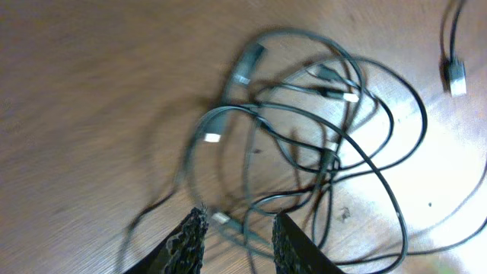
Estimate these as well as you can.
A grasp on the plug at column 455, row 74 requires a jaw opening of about 2cm.
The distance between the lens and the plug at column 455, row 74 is 24cm.
